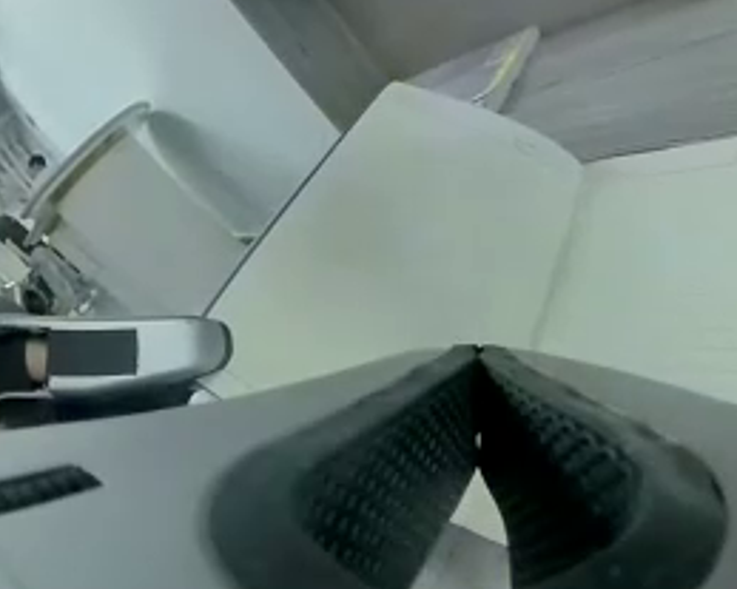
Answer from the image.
(1) Seen from the camera, which is farther off, the spot at pixel (106, 21) or the spot at pixel (701, 41)?
Solution: the spot at pixel (106, 21)
(2) I need to know which is nearer the camera, the spot at pixel (542, 183) or the spot at pixel (493, 44).
Solution: the spot at pixel (542, 183)
(3) Say the depth of the spot at pixel (348, 328). Report lengths in millimetres. Roughly is fine.
Solution: 212 millimeters
(4) What's the z-distance of the spot at pixel (291, 118) from the camera in millimetres? Roughly is fine.
Solution: 947 millimeters
(5) What is the distance between the camera and the spot at pixel (692, 89) in millimetres? Roughly is fine.
Solution: 204 millimeters
(6) How distant is the spot at pixel (493, 44) from the spot at pixel (291, 118) in millimetres? Roughly is fine.
Solution: 597 millimeters
